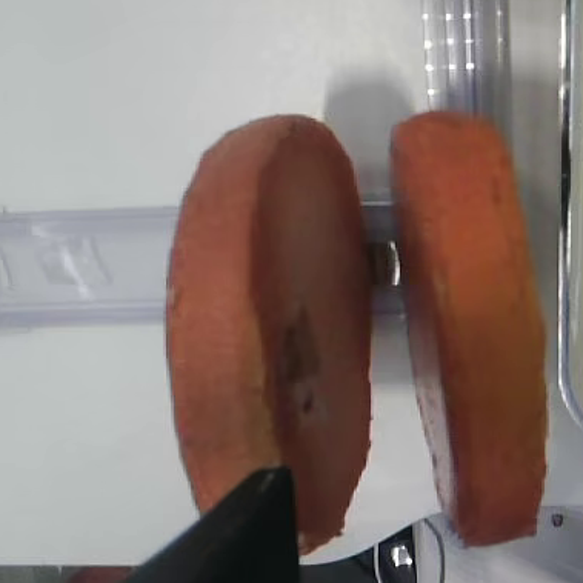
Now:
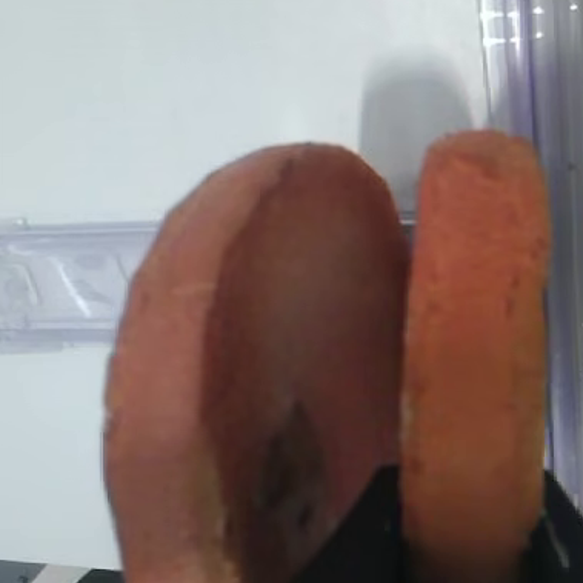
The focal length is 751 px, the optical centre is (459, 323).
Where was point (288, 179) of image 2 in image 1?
[294, 135]
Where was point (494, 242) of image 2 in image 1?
[465, 165]
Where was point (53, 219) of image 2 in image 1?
[33, 206]
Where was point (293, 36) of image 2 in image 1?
[269, 47]
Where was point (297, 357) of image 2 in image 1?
[303, 272]
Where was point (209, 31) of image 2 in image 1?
[197, 41]
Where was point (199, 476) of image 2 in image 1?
[246, 336]
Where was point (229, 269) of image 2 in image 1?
[264, 188]
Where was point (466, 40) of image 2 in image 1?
[414, 55]
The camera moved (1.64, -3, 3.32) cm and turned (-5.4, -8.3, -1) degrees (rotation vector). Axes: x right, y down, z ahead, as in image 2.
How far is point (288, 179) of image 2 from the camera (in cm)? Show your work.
In image 1: (294, 135)
Lens distortion: small
Without the rotation = (294, 135) rotated by (5.4, 8.3, 1) degrees = (406, 61)
Parallax in x = 406 − 288 = 118 px
Pixels from centre = 406 − 459 = -53 px
Depth = (focal length × move right − pixels from centre × move ahead) ÷ parallax = (751 × 1.64 − (-53) × 3.32) ÷ 118 = (1231.64 − (-175.96)) ÷ 118 = 1407.6 ÷ 118 = 11.9 cm
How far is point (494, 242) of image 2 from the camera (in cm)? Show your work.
In image 1: (465, 165)
Lens distortion: small
Without the rotation = (465, 165) rotated by (5.4, 8.3, 1) degrees = (580, 88)
Parallax in y = 88 − 242 = -154 px
Pixels from centre = 88 − 323 = -235 px
Depth = (focal length × move down − pixels from centre × move ahead) ÷ parallax = (751 × (-3) − (-235) × 3.32) ÷ (-154) = (-2253 − (-780.2)) ÷ (-154) = -1472.8 ÷ (-154) = 9.6 cm
